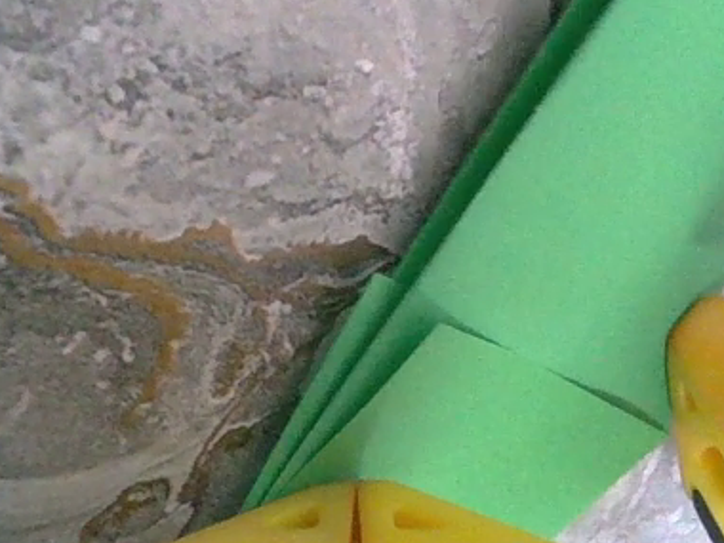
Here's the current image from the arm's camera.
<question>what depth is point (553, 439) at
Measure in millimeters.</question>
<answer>126 millimeters.</answer>
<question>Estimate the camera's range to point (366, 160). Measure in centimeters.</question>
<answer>7.8 centimeters.</answer>
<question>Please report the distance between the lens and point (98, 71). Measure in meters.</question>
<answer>0.056 meters.</answer>
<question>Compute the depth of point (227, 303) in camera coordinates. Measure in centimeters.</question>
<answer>7.3 centimeters.</answer>
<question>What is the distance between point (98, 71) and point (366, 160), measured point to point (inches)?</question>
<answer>1.2 inches.</answer>
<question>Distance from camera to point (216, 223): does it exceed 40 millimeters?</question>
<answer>Yep.</answer>
